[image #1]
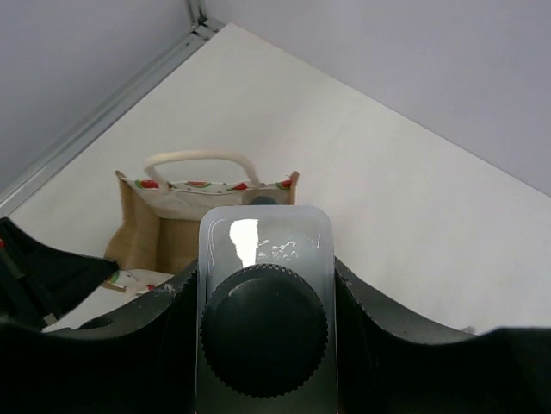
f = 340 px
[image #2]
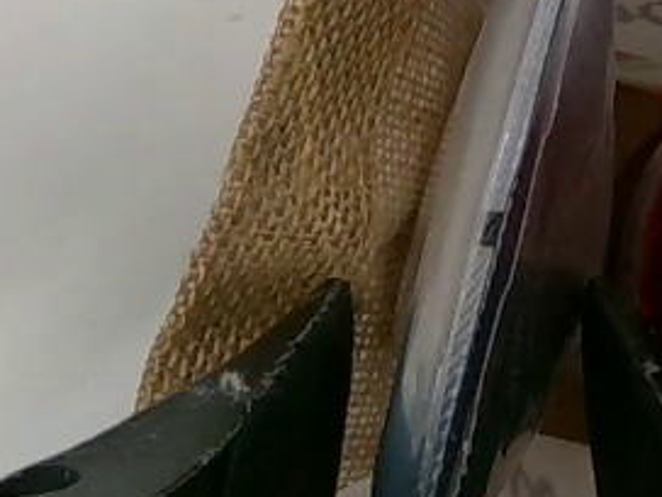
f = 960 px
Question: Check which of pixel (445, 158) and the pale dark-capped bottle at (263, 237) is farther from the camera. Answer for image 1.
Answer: pixel (445, 158)

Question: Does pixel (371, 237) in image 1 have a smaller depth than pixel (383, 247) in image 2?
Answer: no

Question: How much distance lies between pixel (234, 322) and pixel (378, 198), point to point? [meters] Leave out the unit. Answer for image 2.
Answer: 0.028

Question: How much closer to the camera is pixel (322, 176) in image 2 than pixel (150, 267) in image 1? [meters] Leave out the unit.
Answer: 0.308

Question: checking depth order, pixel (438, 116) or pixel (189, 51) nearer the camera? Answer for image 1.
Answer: pixel (438, 116)

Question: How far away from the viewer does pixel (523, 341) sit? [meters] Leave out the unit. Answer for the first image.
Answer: 0.033

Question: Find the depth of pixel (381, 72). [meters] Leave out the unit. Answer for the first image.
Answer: 0.571

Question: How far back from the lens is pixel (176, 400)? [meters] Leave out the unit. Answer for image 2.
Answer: 0.101

